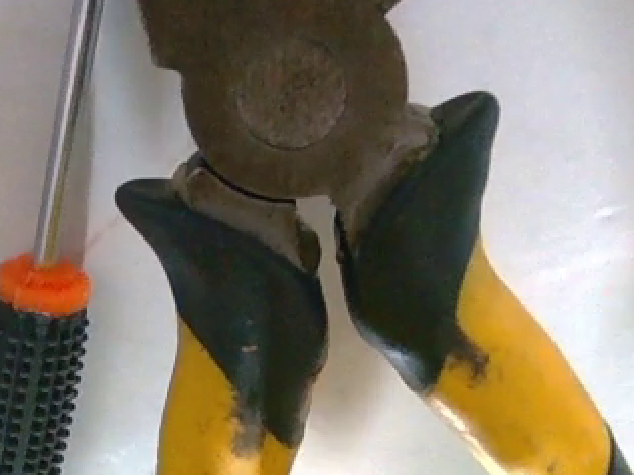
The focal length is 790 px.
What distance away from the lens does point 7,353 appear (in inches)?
3.50

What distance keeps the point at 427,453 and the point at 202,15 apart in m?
0.073

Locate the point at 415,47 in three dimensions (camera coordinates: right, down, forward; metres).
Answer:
(0.011, -0.022, 0.093)

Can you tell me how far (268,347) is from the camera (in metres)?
0.072

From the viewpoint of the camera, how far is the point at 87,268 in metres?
0.096

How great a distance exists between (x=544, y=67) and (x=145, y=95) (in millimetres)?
46

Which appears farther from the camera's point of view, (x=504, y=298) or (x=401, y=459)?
(x=401, y=459)

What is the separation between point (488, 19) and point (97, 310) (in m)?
0.058

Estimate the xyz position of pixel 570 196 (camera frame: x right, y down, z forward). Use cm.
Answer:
(3.1, -0.5, 10.2)

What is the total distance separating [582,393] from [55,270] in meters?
0.059

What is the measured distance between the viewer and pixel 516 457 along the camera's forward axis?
0.078 meters

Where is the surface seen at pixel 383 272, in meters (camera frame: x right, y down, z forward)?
(0.006, 0.003, 0.071)

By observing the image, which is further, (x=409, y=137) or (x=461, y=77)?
(x=461, y=77)

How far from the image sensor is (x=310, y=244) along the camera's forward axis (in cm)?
7.4

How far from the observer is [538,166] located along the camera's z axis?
100 mm

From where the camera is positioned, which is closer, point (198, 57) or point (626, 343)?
point (198, 57)

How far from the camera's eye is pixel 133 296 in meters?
0.099

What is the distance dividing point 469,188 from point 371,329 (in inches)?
0.60

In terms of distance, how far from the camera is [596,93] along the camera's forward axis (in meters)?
0.098

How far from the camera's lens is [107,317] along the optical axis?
0.325ft
